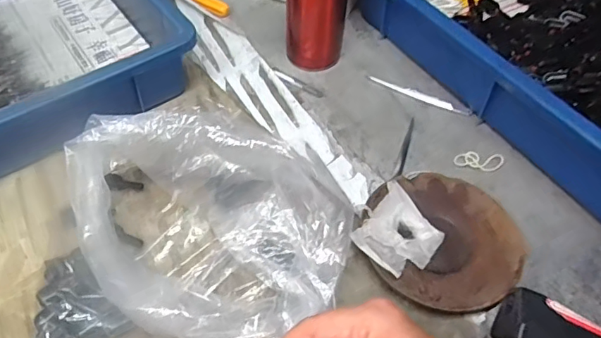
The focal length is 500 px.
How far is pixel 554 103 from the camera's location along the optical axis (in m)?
0.402

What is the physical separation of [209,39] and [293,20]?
106 mm

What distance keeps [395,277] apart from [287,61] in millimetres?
269

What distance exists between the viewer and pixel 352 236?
1.266 ft

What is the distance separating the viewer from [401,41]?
53.9 cm

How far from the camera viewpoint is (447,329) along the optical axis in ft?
1.201

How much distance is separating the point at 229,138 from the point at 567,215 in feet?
0.943

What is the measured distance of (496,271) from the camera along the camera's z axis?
0.388 m

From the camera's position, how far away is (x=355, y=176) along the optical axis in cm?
44.9

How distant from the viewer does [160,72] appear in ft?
1.572

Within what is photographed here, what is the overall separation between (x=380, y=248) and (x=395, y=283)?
1.17 inches

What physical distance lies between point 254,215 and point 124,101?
0.186m

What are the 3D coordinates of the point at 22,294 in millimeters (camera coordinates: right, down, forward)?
(-211, 96, 369)

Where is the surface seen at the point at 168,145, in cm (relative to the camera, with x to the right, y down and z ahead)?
(-9.6, -1.7, 35.8)

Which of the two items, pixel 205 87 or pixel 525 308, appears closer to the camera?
pixel 525 308

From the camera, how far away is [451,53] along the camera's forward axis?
1.547ft

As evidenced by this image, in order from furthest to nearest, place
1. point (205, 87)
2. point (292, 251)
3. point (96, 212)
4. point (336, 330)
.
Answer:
point (205, 87), point (292, 251), point (96, 212), point (336, 330)

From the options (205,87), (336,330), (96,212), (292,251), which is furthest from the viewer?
(205,87)

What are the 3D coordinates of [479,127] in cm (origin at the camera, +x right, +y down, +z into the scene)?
(16.7, -4.0, 49.1)

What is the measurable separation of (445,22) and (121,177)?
321 millimetres

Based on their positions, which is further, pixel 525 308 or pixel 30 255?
pixel 30 255

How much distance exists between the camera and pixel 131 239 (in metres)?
0.395

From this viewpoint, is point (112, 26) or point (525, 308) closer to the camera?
point (525, 308)
